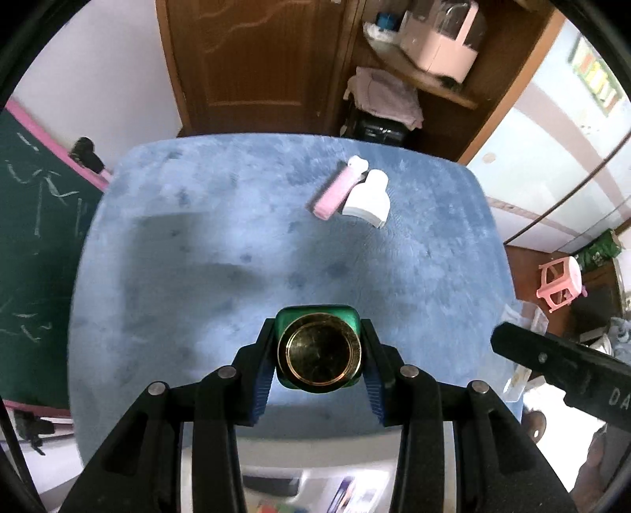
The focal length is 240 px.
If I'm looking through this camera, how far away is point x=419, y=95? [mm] 746
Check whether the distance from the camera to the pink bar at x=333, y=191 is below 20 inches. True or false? True.
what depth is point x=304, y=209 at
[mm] 285
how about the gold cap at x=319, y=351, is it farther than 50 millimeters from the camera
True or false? True.
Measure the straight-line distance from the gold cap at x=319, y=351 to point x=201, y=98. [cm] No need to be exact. 139
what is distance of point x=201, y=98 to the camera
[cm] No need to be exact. 95
